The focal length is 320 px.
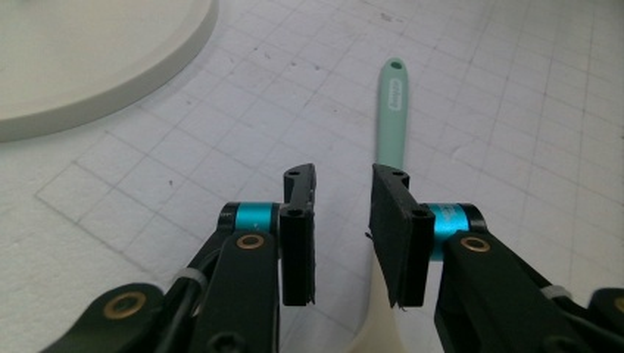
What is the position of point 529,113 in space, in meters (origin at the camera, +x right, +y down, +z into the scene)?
(0.127, -0.036, 0.185)

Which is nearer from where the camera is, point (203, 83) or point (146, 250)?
point (146, 250)

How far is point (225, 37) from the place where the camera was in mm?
194

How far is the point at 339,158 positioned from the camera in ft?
0.52

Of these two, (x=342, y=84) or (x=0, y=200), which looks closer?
(x=0, y=200)

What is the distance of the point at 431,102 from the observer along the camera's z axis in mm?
183

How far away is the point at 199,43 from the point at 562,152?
212mm

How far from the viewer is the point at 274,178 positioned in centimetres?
14.8

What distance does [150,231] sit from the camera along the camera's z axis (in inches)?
5.13

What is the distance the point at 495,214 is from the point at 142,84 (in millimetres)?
184

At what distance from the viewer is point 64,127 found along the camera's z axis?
149mm

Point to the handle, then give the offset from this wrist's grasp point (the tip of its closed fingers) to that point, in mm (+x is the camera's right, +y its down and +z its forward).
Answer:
(393,111), offset (34, -42, 56)

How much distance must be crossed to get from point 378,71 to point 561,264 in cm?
13.4

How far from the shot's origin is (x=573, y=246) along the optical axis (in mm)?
145

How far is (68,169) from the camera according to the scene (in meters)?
0.14

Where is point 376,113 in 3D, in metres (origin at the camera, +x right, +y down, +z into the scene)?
(0.035, -0.034, 0.174)

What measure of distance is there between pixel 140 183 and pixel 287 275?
99mm

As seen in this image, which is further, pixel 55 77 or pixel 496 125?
pixel 496 125
